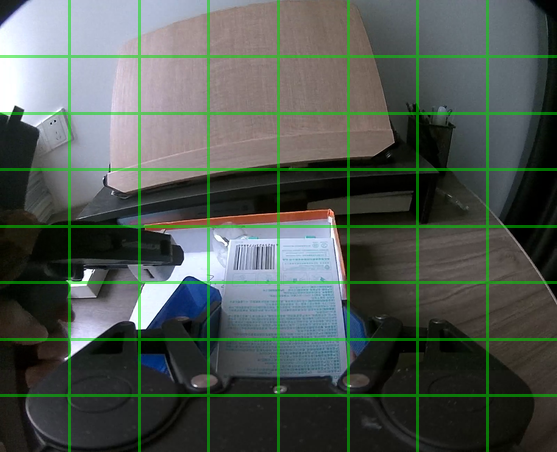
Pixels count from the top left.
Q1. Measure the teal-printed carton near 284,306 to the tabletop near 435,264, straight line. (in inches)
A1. 8.5 inches

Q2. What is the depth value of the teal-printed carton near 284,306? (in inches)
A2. 5.1 inches

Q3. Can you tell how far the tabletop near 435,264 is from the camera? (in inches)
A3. 10.1 inches

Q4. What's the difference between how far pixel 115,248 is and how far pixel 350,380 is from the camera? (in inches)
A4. 2.1 inches

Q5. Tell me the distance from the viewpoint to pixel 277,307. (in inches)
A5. 5.1 inches

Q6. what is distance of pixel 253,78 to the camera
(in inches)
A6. 11.1 inches

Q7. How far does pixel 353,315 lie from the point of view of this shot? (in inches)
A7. 4.4 inches

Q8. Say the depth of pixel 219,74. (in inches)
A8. 11.1 inches

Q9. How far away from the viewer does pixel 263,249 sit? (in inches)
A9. 6.0 inches

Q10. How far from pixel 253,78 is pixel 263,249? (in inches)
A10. 10.0 inches

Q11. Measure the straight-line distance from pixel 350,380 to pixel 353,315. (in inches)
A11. 2.3 inches

